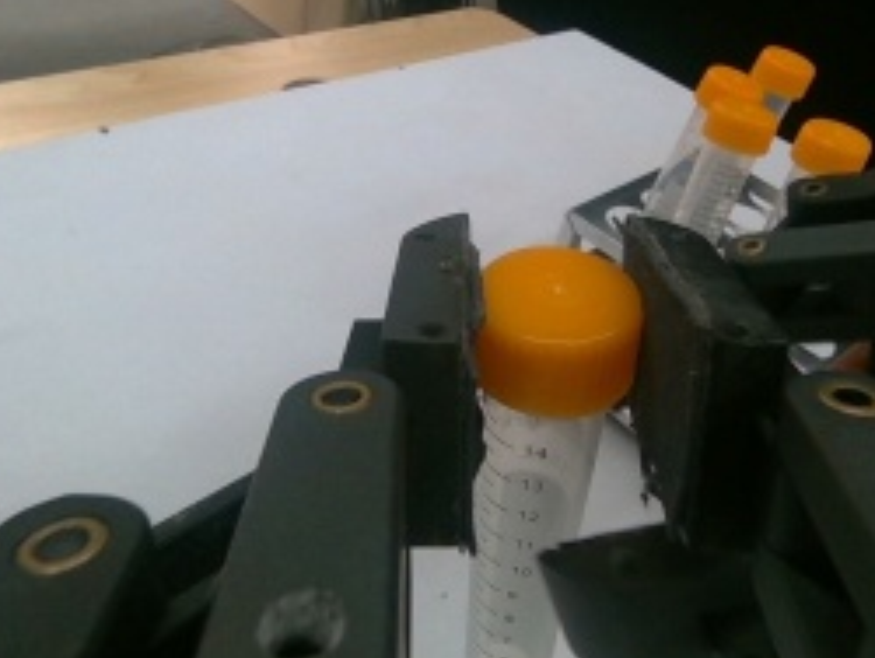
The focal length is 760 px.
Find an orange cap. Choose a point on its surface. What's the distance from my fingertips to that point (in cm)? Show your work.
Where the fingertips would meet: pixel (535, 282), depth ≈ 11.2 cm
Orange cap: pixel (561, 327), depth ≈ 8.2 cm
Ahead = object depth - fingertip depth = 8.2 - 11.2 = -3.0 cm
Right of the fingertips ≈ 0.0 cm
Down from the fingertips ≈ 0.4 cm
Straight-line distance = √(ahead² + right² + down²) = √((-3.0)² + 0.0² + 0.4²) = 3.0 cm
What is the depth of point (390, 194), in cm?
38.7
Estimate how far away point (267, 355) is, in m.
0.285
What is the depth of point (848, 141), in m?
0.225
